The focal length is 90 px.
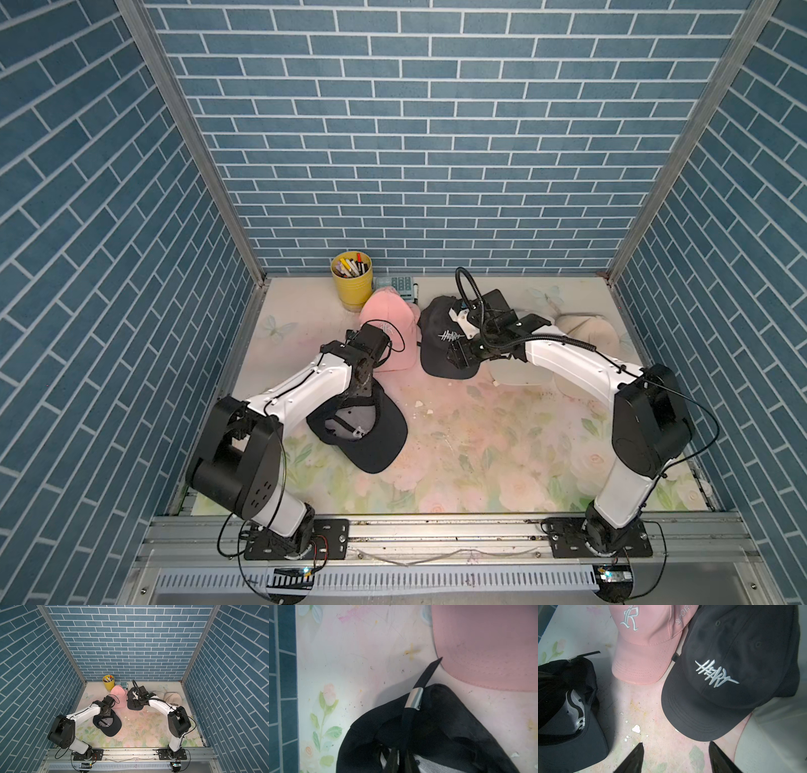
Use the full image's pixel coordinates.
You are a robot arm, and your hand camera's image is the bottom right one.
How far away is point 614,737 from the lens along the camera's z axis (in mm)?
238

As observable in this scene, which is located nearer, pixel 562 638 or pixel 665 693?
pixel 665 693

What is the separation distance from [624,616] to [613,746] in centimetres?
27.5

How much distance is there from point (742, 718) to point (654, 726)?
6.98 inches

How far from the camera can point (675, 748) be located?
20.5cm

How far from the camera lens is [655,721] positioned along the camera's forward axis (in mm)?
221

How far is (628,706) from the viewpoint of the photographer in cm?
23.9

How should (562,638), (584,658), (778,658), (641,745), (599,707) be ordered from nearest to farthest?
(641,745)
(778,658)
(584,658)
(599,707)
(562,638)

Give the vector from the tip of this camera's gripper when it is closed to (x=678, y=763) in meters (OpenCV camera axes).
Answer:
(0.009, 0.091, 0.106)

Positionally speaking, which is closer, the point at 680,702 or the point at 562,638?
the point at 680,702

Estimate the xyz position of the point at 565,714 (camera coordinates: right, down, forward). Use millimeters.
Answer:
(-300, 58, 261)

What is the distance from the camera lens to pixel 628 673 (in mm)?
210

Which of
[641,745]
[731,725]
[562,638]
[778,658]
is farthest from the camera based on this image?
[562,638]

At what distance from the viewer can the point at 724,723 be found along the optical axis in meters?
0.175

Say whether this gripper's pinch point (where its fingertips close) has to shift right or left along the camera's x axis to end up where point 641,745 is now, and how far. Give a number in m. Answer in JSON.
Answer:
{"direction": "left", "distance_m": 0.031}

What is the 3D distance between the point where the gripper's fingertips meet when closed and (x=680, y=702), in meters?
0.106

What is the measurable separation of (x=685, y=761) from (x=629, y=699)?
0.186m

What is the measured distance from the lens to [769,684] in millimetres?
132

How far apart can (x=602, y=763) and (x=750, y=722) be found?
34.9 centimetres

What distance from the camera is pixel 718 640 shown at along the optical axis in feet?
0.482

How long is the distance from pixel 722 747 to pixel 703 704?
8.8cm

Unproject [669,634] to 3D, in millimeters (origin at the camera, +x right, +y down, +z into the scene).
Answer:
(-10, -112, 199)

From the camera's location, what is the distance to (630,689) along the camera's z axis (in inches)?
9.54

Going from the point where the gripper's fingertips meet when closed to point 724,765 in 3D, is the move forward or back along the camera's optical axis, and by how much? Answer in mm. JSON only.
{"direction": "back", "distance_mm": 25}

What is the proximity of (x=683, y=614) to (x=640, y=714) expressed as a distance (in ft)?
0.730

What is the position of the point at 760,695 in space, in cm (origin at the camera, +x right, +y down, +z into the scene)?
(12.9, 0.4, 13.9)
